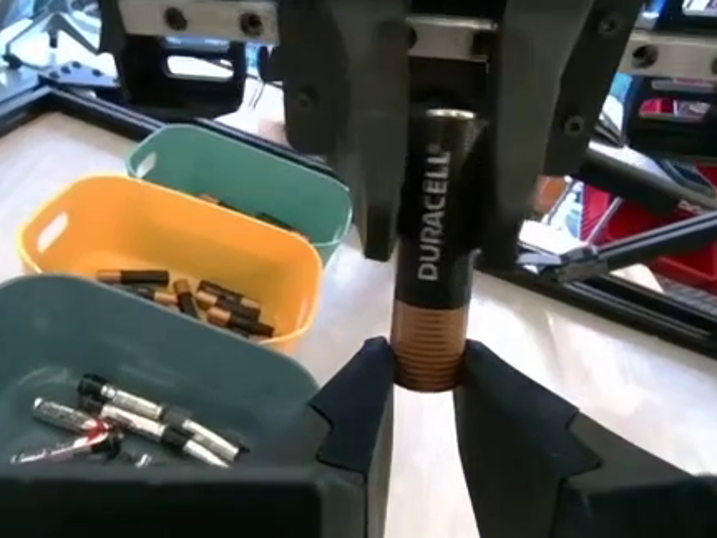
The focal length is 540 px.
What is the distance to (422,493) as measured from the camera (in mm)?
302

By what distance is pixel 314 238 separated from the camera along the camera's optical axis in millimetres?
442

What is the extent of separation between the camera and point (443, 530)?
28.9 centimetres

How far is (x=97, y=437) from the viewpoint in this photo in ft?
0.80

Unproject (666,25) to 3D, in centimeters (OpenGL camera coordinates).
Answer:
(7.8, 6.1, -13.5)

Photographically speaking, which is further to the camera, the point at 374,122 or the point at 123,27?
the point at 123,27

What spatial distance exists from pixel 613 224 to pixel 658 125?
2063 mm

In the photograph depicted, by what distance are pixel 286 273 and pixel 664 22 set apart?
26.7 cm

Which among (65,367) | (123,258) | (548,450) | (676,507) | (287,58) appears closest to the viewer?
(676,507)

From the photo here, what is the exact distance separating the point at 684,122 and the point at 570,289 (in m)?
0.41

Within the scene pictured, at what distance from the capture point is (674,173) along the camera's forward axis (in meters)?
0.90

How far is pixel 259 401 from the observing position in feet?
0.90

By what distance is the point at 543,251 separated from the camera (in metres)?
0.61

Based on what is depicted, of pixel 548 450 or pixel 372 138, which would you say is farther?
pixel 372 138

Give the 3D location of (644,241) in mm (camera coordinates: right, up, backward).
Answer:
(272, 26, -507)

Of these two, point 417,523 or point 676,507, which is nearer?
point 676,507

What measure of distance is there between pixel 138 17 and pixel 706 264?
8.211 ft

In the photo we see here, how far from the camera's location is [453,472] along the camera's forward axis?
0.32m

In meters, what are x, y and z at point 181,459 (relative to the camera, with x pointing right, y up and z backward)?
(-0.086, -0.092, -0.260)

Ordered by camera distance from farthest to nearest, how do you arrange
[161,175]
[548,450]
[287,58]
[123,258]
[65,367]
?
[161,175]
[123,258]
[65,367]
[287,58]
[548,450]

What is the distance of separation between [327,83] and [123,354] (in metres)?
0.20

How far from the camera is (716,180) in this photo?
2023 mm

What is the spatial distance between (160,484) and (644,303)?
65.0cm
